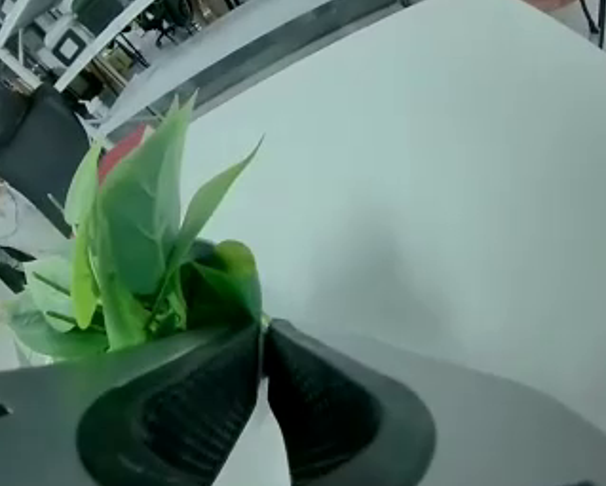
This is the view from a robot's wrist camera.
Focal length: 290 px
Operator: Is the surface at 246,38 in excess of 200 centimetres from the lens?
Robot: No
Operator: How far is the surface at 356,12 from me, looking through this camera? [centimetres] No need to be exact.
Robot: 144 centimetres
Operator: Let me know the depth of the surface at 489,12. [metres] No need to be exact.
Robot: 0.27 metres
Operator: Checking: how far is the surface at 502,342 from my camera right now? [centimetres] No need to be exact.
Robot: 17 centimetres
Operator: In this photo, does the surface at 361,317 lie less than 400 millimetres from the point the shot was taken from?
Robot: Yes
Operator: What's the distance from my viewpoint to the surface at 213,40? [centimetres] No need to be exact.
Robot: 121 centimetres
